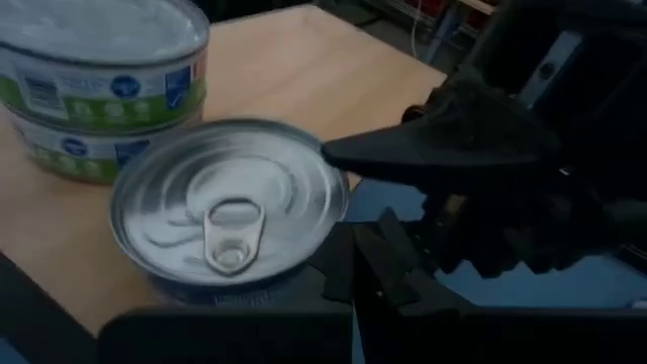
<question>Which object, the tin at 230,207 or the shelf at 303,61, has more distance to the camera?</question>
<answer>shelf</answer>
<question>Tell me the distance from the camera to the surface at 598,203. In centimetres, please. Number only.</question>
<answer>16.4</answer>
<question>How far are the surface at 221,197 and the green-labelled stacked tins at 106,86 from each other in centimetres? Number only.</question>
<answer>5.8</answer>
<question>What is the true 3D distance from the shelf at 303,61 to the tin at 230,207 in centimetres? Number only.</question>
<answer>22.7</answer>
